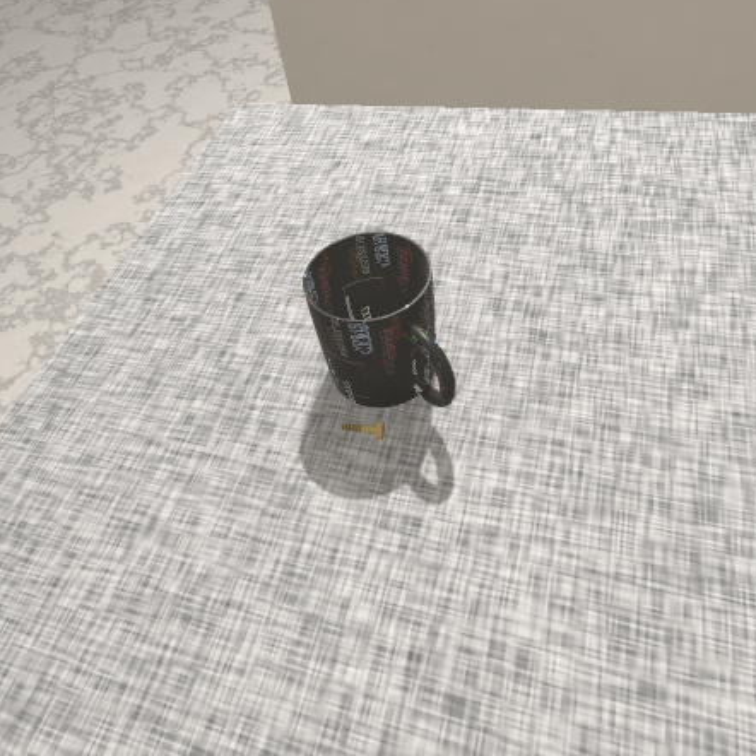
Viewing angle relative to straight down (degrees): 39 deg
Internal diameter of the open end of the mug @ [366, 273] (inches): 3 in
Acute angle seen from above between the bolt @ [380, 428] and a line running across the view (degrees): 12 deg
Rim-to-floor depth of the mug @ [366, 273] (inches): 3 in
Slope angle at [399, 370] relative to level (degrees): 88 deg
